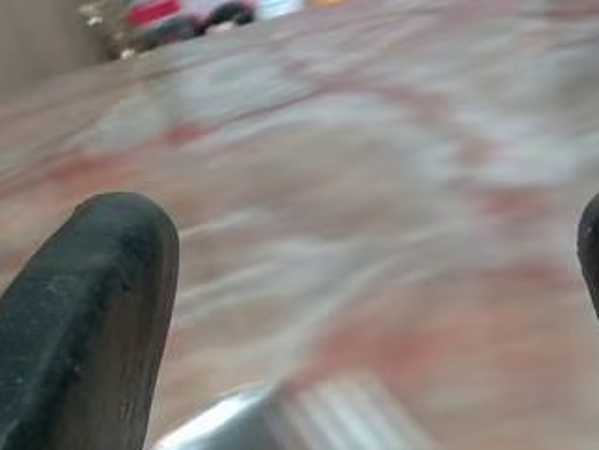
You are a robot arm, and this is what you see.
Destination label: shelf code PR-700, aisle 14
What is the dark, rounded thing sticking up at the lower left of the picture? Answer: a gripper finger
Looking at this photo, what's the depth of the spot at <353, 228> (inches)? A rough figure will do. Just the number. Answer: 14
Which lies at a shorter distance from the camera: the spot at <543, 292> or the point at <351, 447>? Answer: point at <351, 447>
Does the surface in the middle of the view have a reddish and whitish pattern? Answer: Yes, it does.
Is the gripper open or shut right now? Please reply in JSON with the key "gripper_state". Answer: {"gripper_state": "open"}
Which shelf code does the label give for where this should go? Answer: PR-700
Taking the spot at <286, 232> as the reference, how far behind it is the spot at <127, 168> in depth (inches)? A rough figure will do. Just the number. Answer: 6
